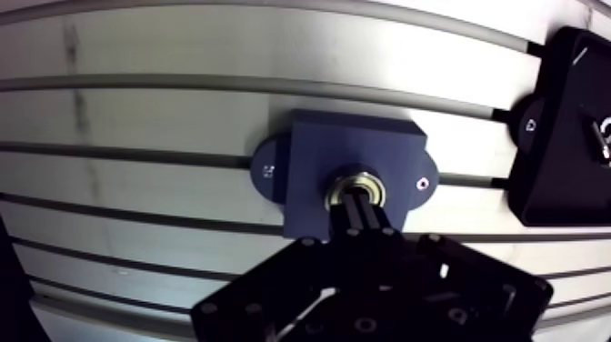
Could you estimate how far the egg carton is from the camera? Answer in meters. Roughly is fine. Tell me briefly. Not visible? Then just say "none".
none
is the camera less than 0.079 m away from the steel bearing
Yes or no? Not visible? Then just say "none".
no
